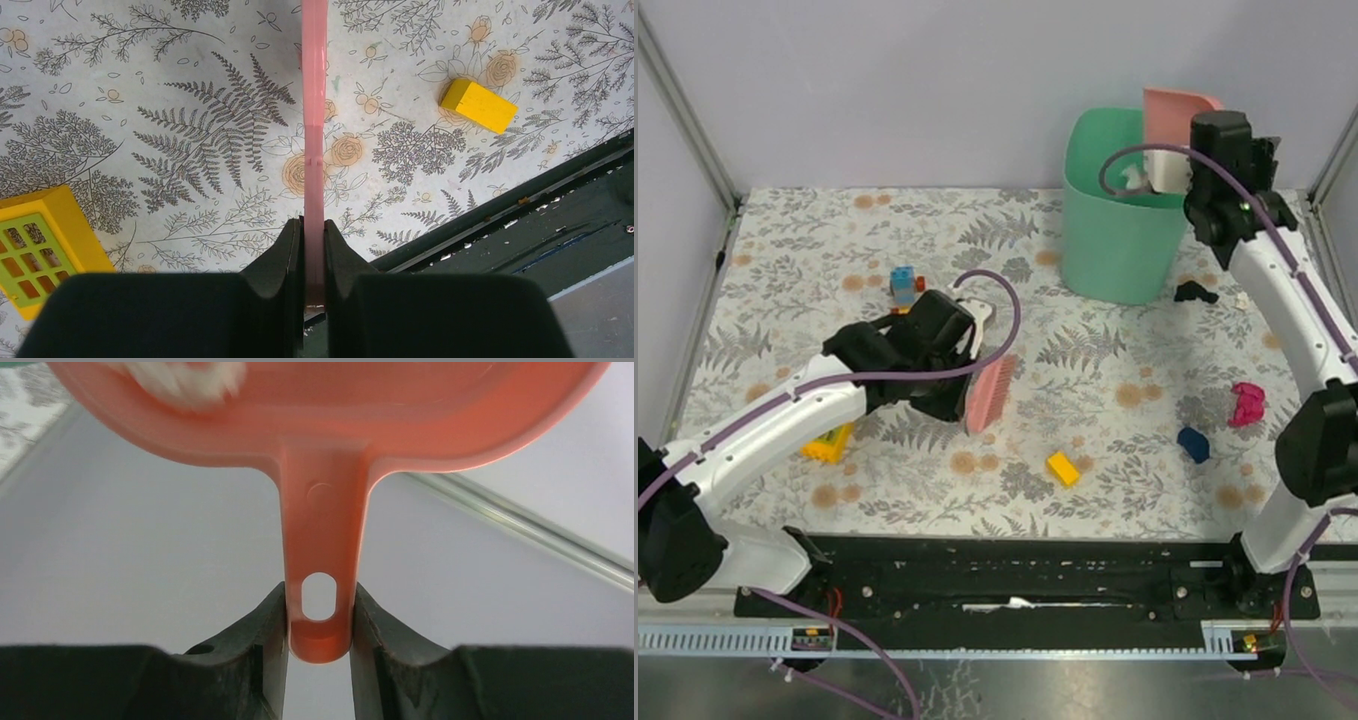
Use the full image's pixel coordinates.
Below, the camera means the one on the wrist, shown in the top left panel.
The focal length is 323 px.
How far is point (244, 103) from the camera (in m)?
0.254
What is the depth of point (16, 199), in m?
0.245
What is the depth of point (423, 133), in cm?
28.1
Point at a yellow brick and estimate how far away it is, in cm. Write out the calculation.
Location: (478, 106)
Endpoints: (446, 88), (510, 120)
Apparent size = √((510 - 446)² + (120 - 88)²) = 72 px
True size ≈ 5.7 cm
Distance from the camera = focal length · true size / apparent size = 323 · 5.7 / 72 = 25.6 cm
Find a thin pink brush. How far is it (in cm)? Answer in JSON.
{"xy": [315, 112], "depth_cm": 12.3}
